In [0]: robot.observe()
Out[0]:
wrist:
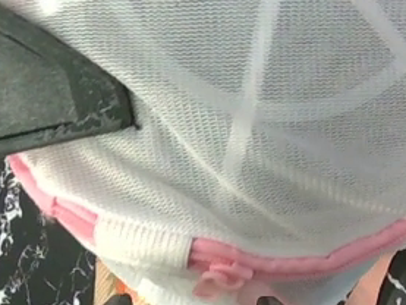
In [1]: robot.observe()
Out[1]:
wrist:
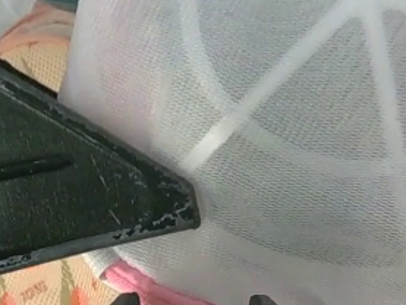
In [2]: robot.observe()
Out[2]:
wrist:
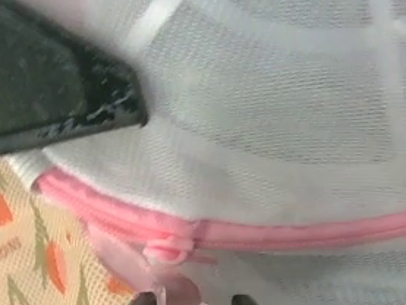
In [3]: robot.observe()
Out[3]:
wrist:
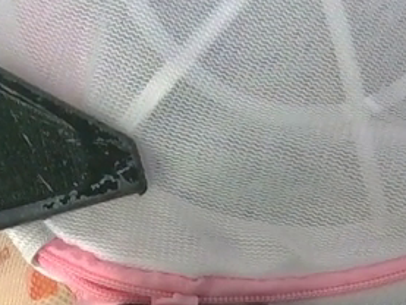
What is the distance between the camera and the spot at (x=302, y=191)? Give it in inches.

Roughly 5.6 inches

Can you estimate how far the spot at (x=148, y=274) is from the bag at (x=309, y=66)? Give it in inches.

Roughly 2.5 inches

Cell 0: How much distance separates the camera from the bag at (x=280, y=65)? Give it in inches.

Roughly 5.4 inches

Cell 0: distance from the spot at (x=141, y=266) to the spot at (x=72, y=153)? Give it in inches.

Roughly 1.3 inches

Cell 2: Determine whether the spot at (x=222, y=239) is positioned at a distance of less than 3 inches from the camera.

No

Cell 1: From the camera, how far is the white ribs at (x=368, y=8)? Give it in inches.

Roughly 5.7 inches

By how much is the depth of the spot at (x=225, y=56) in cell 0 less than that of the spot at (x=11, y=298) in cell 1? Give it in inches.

9.1 inches

